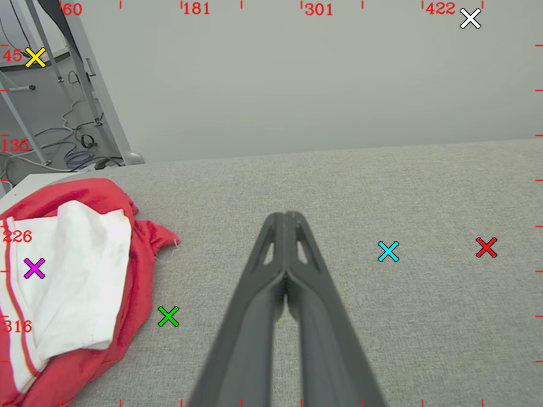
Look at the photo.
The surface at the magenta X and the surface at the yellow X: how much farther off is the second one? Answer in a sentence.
That's about 195.9 cm.
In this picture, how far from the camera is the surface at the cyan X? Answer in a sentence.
I'd say 28.8 cm.
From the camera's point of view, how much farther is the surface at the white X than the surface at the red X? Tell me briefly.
Just about 23.6 cm.
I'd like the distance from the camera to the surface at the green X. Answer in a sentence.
The surface at the green X sits about 25.8 cm away.
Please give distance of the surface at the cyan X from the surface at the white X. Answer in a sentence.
The distance is about 47.0 cm.
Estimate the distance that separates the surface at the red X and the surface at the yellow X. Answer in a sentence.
I get 287.2 cm.
